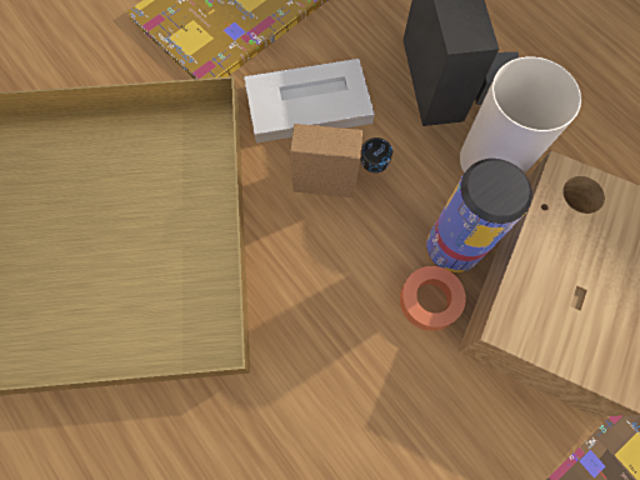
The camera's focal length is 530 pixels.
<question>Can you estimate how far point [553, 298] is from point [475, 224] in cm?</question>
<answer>9.8 cm</answer>
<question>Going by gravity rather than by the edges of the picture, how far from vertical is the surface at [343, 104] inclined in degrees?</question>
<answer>90°</answer>
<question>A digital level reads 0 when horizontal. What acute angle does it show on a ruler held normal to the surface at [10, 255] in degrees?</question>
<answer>90°</answer>
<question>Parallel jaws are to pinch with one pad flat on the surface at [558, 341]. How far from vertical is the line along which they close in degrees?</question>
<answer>0°</answer>
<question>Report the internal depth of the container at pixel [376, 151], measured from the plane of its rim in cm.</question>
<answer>1.4 cm</answer>
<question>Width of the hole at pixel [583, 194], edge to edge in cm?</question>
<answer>3.6 cm</answer>
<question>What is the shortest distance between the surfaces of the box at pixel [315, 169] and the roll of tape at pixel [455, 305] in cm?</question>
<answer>9.8 cm</answer>
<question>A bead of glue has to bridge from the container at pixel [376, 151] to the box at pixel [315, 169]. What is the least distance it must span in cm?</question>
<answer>0.9 cm</answer>
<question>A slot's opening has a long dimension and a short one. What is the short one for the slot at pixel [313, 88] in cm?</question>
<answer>1.7 cm</answer>
